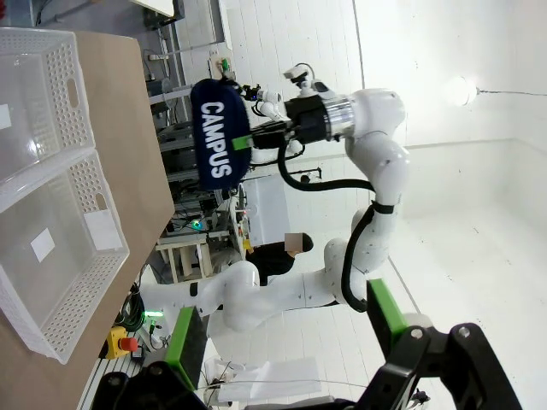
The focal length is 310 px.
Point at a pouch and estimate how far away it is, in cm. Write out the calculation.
Position in the image: (215, 137)
Opposite edges: (218, 79), (225, 188)
Size in the image = √((225 - 218)² + (188 - 79)²) = 109 px
Real size ≈ 20.4 cm
Distance from the camera = focal length · real size / size in the image = 310 · 20.4 / 109 = 58.0 cm
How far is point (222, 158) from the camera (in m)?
0.569
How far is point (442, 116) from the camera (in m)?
3.855
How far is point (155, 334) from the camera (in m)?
0.925
